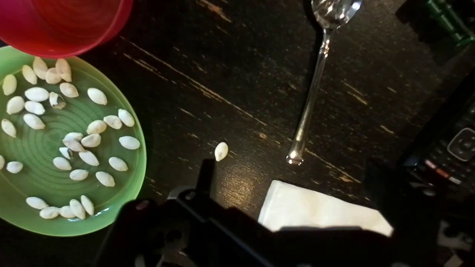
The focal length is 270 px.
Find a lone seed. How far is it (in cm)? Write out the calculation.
Pixel: (222, 151)
Opposite edges: (221, 142), (221, 160)
Size in the image = 160 - 142 = 18 px
True size ~ 1.8 cm
Depth = focal length * true size / size in the image = 270 * 1.8 / 18 = 27.0 cm
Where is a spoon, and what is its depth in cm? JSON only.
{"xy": [314, 83], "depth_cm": 24.8}
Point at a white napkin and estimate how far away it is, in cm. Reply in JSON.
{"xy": [319, 211], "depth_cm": 28.4}
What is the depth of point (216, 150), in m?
0.27
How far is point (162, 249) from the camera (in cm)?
11.3
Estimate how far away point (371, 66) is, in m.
0.25
